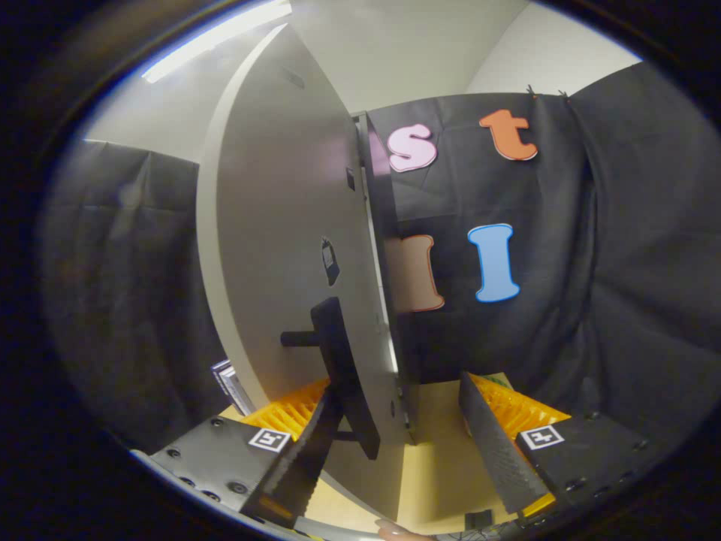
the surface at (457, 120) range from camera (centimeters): 70
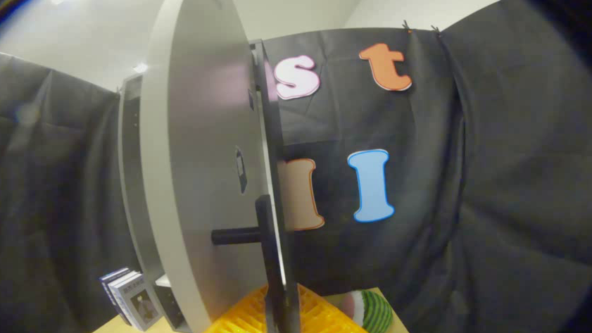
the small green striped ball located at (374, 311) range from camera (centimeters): 51
